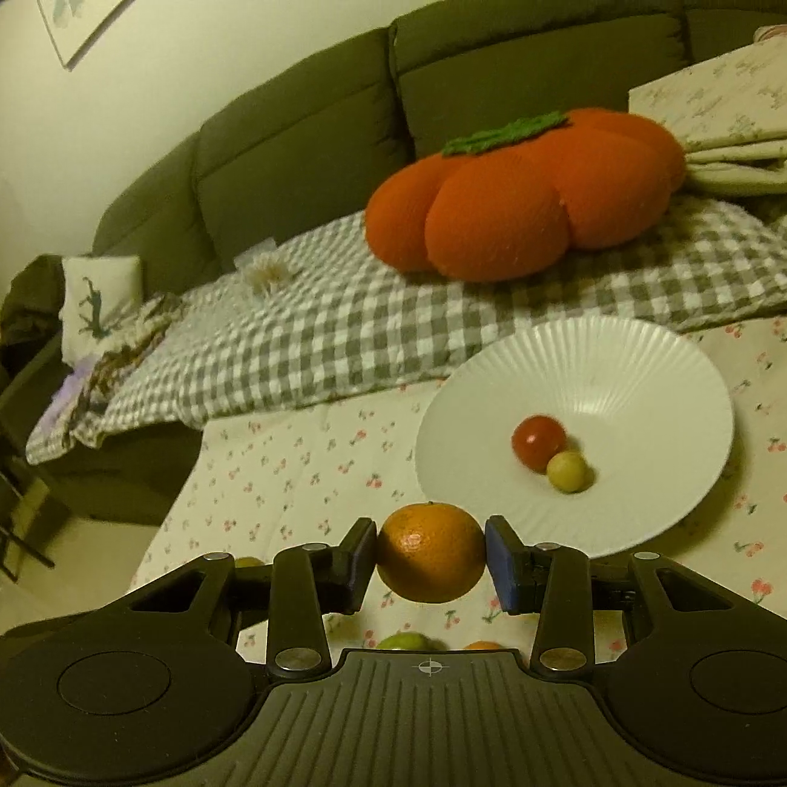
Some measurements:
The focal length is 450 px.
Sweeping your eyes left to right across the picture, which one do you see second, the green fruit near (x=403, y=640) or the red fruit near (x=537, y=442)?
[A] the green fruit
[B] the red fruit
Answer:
B
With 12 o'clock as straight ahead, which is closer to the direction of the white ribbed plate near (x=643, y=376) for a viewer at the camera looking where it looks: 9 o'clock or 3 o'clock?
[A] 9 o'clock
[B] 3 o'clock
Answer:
B
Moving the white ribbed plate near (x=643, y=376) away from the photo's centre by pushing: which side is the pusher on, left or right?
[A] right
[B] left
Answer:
B
